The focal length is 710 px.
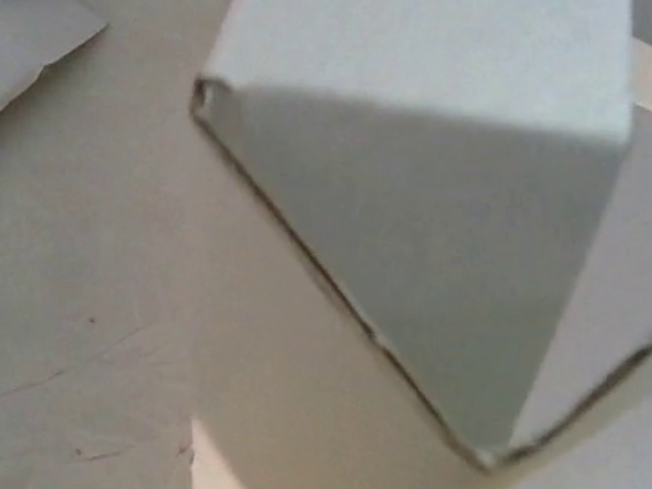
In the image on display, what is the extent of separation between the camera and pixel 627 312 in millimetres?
236

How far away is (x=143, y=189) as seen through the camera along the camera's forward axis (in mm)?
198

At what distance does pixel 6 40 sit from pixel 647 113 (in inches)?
8.90

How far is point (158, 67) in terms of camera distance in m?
0.22

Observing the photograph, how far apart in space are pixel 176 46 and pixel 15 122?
0.06 meters

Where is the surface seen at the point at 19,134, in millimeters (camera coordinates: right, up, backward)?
(-84, 30, -192)

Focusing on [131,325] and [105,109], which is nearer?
[131,325]

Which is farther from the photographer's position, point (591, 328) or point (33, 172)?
point (591, 328)

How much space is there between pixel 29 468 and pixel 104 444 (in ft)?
0.06

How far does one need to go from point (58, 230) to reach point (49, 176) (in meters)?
0.02

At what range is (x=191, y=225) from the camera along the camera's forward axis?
19.8 cm

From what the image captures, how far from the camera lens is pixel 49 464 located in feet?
0.52

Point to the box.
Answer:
(433,232)

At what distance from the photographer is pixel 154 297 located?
0.18 metres

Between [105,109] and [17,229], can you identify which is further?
[105,109]

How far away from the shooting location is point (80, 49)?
0.21 meters

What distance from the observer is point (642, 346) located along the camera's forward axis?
231 mm

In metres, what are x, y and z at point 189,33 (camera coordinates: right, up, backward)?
(-0.043, 0.066, -0.226)
